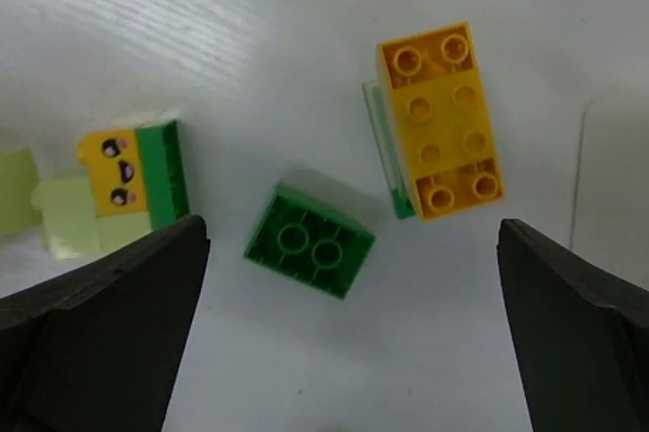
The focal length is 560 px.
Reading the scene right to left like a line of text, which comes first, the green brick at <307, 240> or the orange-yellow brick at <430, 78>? the orange-yellow brick
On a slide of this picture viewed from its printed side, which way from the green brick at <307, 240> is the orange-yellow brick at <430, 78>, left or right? right
